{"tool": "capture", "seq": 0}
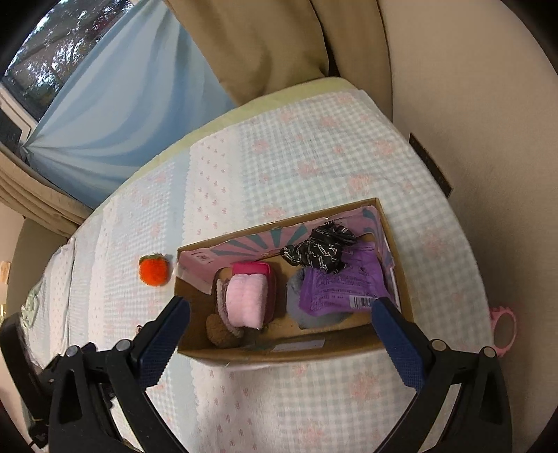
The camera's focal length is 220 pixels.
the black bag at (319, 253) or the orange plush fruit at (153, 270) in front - the black bag
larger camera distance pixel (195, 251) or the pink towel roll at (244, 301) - pixel (195, 251)
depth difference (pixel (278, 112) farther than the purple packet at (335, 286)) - 26.7 centimeters
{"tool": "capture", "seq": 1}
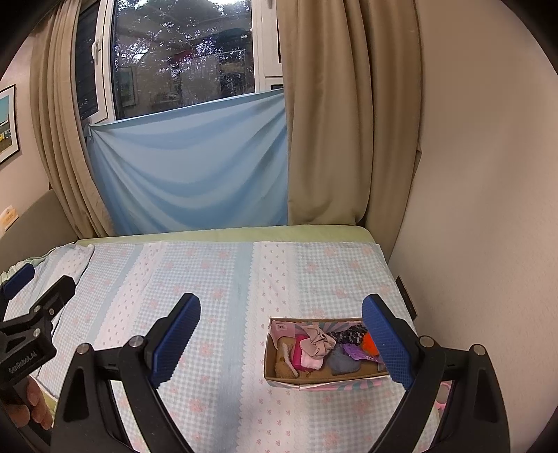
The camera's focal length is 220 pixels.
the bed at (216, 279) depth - 72.9 centimeters
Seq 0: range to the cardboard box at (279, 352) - 21.7 centimeters
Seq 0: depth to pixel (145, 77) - 51.9 centimeters
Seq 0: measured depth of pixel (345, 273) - 24.2 centimeters
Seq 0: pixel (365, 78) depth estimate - 47.8 centimeters
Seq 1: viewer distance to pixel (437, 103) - 46.4 centimeters
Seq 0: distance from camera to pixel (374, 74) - 45.5 centimeters
